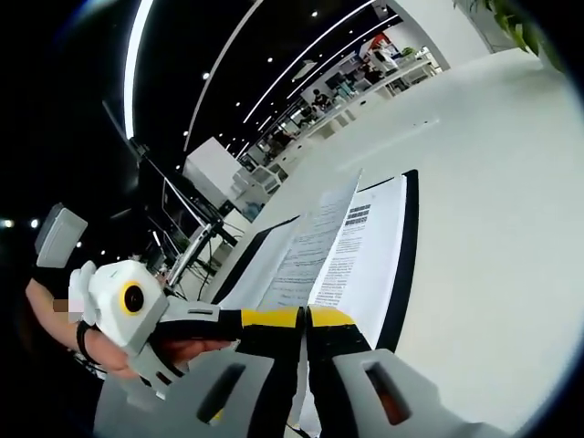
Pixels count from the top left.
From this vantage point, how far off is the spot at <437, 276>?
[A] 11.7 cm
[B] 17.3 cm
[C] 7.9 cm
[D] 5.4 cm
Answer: A
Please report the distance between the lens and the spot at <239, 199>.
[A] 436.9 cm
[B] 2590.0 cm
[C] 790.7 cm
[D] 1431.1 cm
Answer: A
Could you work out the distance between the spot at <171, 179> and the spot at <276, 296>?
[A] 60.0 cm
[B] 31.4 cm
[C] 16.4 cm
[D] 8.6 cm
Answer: A
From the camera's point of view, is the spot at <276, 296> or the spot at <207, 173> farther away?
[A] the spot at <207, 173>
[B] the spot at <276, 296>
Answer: A
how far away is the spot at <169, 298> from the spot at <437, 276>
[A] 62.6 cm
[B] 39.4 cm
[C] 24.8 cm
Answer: C
